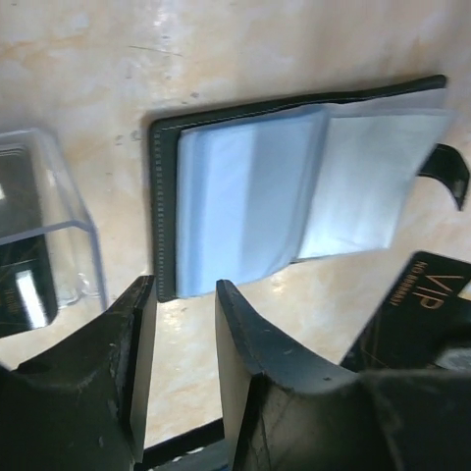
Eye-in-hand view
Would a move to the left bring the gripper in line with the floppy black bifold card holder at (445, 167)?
no
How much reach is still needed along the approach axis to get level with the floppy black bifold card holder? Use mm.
about 93 millimeters
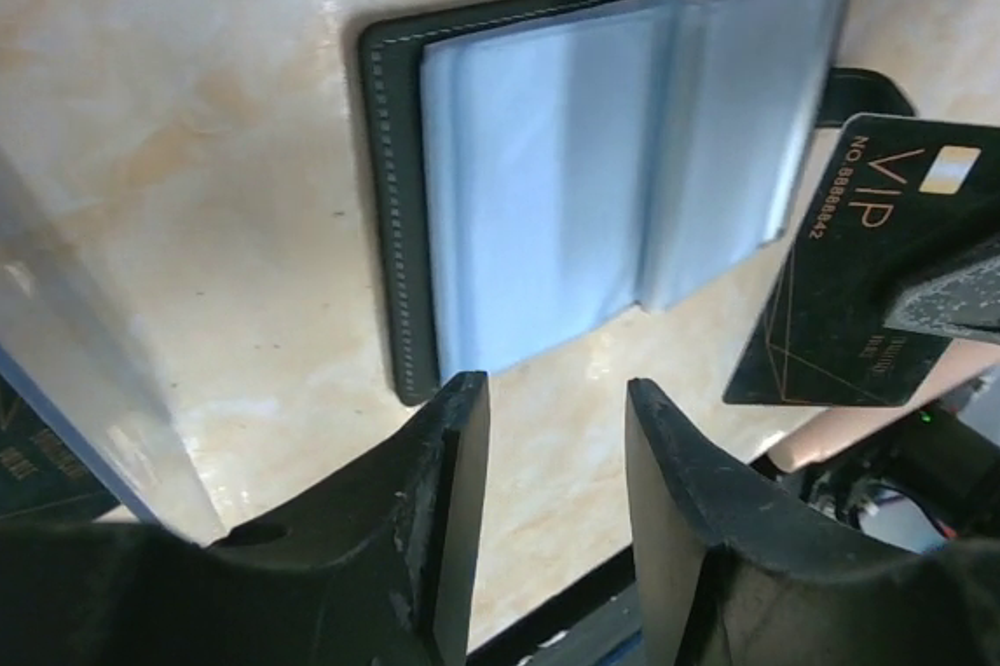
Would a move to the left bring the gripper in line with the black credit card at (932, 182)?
no
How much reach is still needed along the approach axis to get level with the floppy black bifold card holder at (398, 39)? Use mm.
about 51 millimeters
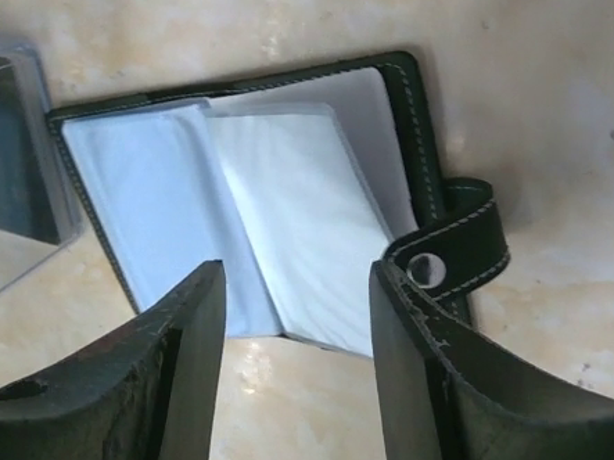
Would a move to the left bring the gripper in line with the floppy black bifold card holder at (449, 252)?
no
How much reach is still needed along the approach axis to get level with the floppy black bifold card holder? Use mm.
about 8 millimeters
